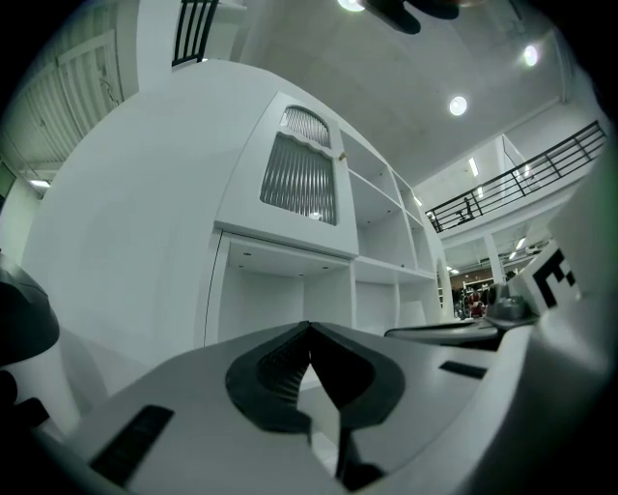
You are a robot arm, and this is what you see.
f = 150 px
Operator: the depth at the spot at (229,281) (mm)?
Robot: 414 mm from the camera.
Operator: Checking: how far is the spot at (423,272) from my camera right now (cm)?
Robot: I'd estimate 57.9 cm.
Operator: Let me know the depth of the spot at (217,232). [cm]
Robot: 20.6 cm from the camera.
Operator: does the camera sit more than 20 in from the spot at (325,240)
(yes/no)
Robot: no
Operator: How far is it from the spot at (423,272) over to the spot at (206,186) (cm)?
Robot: It comes to 100.7 cm.
